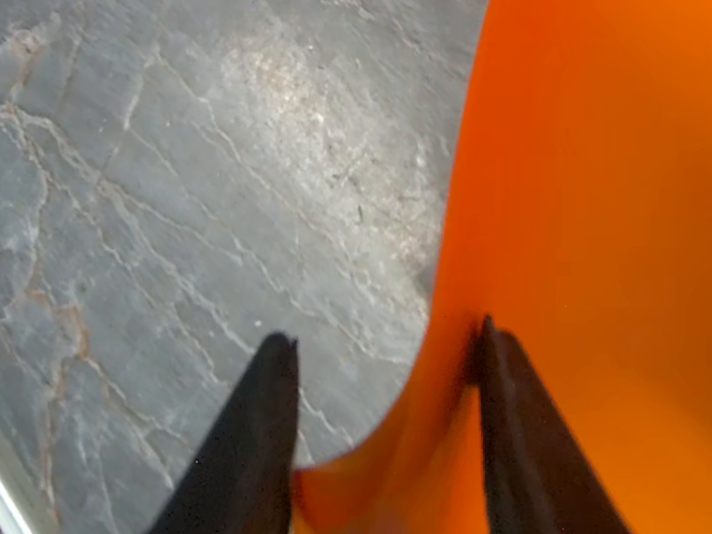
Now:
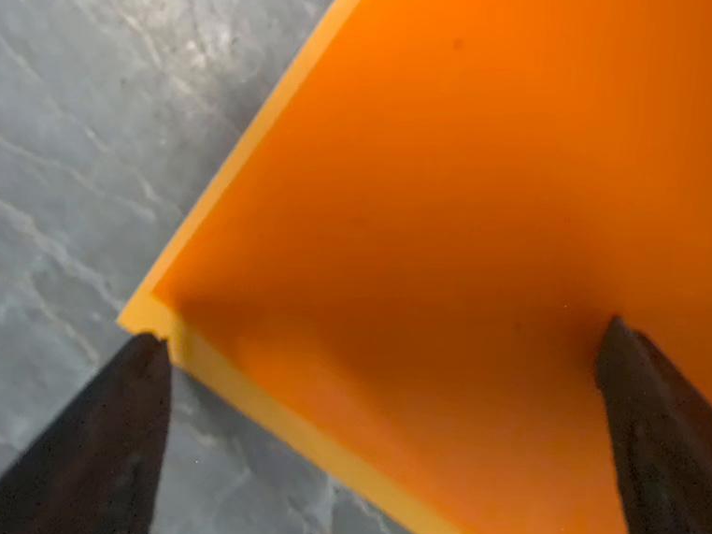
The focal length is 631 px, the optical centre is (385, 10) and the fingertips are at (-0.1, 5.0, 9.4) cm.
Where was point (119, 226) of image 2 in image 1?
[222, 269]
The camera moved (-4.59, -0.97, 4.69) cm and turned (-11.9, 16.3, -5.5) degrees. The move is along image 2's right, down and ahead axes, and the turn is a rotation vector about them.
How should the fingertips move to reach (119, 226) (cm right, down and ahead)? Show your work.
Match in image 1: (222, 269)
Lens distortion: small
Corrected for the turn = (222, 269) rotated by (11.9, -16.3, 5.5) degrees = (6, 122)
Disparity in x = 6 - 119 = -113 px
Pixels from centre = 6 - 385 = -379 px
Depth = (focal length * move right - pixels from centre * move ahead) / disparity = (631 * (-4.59) - (-379) * 4.69) / (-113) = (-2896.29 - (-1777.51)) / (-113) = -1118.78 / (-113) = 9.9 cm
Right of the camera ≈ -4.2 cm
Down from the camera ≈ 3.2 cm
From the fingertips = (right, down, depth) - fingertips = (-4.2, 3.2, 9.9) - (-0.1, 5.0, 9.4) = (-4.1, -1.8, 0.5) cm
Between the fingers? maybe
